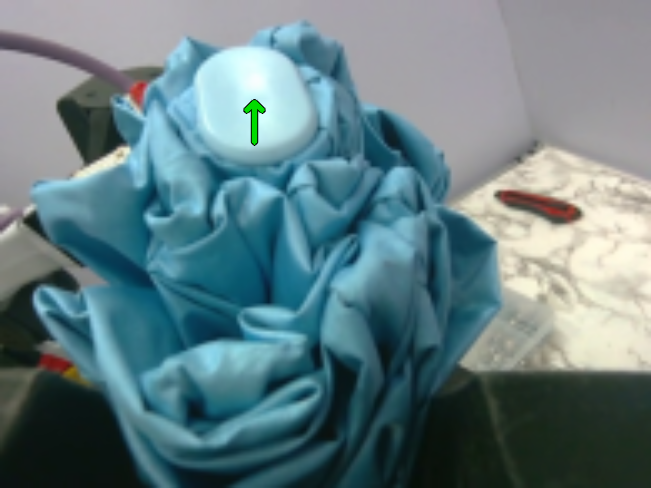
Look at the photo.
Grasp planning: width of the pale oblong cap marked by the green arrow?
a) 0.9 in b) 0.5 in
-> a
